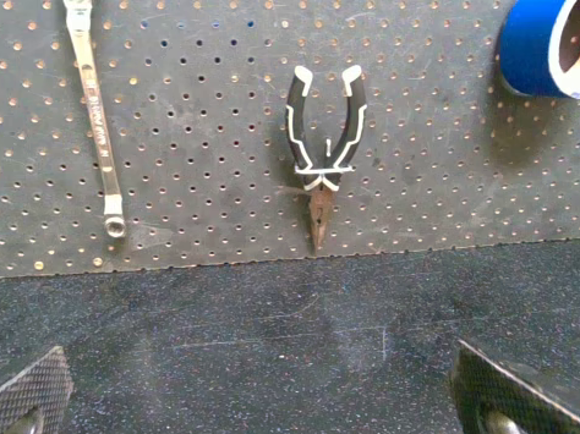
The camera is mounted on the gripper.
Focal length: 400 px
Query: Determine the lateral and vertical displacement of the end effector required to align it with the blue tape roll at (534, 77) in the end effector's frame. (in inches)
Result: Right 7.9 inches; up 1.5 inches.
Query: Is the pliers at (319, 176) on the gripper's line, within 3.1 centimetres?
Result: No.
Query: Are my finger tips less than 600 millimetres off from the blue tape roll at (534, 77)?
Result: Yes.
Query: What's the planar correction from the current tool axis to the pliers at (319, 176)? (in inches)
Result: Right 1.6 inches; down 1.5 inches.
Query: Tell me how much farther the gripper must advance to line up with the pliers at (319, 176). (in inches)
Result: 9.3 inches.
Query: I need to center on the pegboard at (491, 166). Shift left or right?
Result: Right.
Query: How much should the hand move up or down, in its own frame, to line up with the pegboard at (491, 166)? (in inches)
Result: Down 1.8 inches.
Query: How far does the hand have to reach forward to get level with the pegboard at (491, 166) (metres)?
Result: 0.297 metres.
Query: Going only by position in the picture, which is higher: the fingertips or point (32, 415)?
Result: The fingertips.
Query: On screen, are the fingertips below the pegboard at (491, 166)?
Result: Yes.
